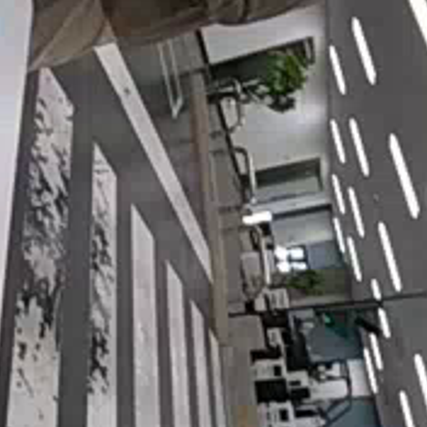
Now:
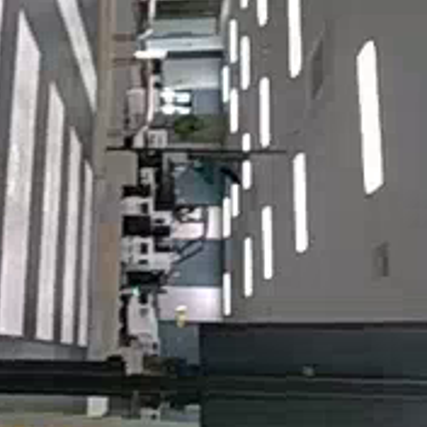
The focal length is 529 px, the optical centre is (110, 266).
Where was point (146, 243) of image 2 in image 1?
[285, 409]
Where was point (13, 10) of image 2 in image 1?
[125, 205]
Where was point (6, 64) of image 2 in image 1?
[123, 252]
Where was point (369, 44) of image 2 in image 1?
out of view
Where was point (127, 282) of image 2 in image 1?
out of view
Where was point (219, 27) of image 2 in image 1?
[322, 184]
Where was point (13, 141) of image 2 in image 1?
[136, 323]
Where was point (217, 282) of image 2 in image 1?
out of view
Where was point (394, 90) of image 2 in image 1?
out of view
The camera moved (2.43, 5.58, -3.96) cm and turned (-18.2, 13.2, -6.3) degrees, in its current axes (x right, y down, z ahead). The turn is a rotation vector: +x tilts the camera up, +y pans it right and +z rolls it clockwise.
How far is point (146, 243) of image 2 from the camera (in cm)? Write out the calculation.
Match in image 1: (285, 409)
Lens distortion: small
Corrected for the turn = (285, 409) rotated by (18.2, -13.2, 6.3) degrees = (146, 245)
Parallax in y = 245 - 243 = 2 px, too small to triangulate
Estimated depth ≈ 964.8 cm
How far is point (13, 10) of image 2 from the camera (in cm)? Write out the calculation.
Match in image 1: (125, 205)
Lens distortion: small
Corrected for the turn = (125, 205) rotated by (18.2, -13.2, 6.3) degrees = (14, 13)
Parallax in y = 13 - 10 = 3 px, too small to triangulate
Estimated depth ≈ 355.9 cm
